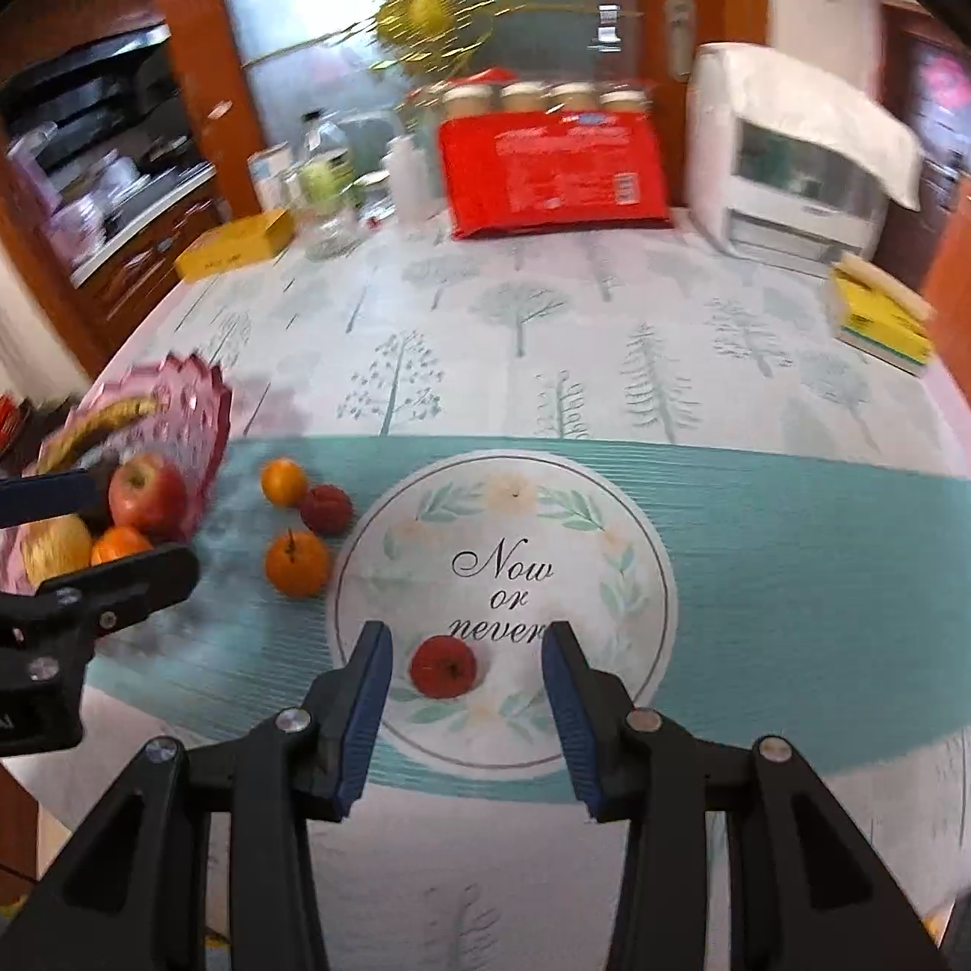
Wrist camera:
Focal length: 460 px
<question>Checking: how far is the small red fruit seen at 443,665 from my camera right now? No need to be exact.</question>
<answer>roughly 21 centimeters</answer>
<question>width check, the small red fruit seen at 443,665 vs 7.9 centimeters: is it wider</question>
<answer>no</answer>
